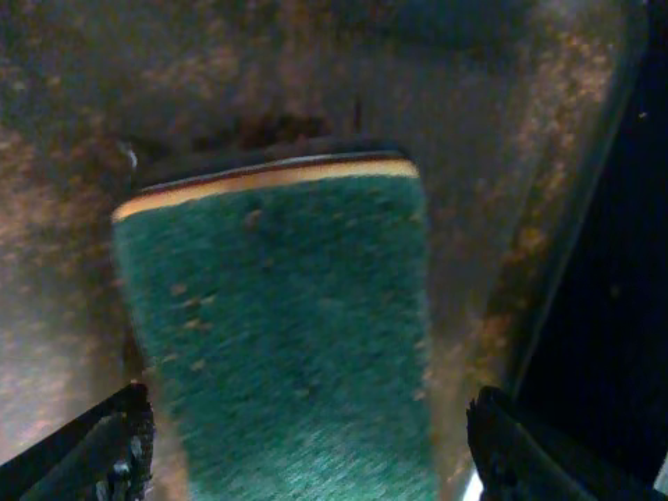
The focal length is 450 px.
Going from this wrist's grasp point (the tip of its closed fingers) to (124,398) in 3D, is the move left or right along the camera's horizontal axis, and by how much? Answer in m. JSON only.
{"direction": "left", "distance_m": 0.035}

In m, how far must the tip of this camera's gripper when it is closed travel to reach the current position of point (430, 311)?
0.038

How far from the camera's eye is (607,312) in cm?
10.2

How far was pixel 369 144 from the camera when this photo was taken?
0.102m

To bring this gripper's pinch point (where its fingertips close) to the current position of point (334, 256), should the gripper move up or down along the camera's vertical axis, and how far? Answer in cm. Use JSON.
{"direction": "up", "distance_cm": 3.3}

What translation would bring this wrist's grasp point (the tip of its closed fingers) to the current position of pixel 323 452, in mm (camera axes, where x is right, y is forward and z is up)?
(3, -12, -4)

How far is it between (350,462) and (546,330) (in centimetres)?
6.2

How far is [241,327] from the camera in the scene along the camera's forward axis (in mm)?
76

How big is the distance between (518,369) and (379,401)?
5.3cm

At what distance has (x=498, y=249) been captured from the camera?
0.111 m

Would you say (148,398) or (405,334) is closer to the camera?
(405,334)

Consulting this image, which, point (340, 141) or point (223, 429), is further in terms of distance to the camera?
point (340, 141)

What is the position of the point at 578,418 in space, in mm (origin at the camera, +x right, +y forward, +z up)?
(54, 102, -37)

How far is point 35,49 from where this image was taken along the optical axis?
0.287 feet

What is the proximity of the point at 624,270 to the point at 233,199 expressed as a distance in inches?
3.34

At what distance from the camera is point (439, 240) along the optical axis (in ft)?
0.356

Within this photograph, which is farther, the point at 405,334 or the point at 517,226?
the point at 517,226

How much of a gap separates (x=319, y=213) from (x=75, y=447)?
52 millimetres

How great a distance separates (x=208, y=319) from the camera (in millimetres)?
75

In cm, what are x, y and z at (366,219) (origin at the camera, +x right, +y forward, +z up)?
(0.5, 7.6, 0.5)

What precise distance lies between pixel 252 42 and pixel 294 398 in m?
0.072

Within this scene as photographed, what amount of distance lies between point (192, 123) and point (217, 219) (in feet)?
0.110

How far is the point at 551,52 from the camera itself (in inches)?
4.11

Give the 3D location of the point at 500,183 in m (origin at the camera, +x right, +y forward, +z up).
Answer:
(0.039, 0.108, 0.016)

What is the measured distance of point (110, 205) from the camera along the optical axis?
0.312 ft
